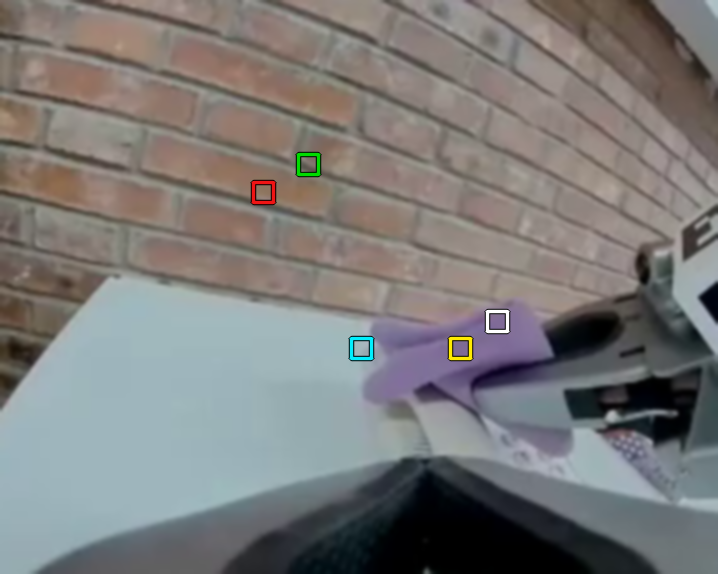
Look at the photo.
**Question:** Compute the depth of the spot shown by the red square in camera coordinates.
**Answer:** 18.4 inches.

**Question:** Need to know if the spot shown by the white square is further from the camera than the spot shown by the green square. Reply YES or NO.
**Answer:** NO.

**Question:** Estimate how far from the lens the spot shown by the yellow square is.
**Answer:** 8.3 inches.

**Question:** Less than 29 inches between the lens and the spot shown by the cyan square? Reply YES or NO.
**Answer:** YES.

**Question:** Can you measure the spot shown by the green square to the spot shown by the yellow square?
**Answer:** 13.5 inches.

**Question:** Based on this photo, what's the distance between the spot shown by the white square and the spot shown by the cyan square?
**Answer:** 12.0 inches.

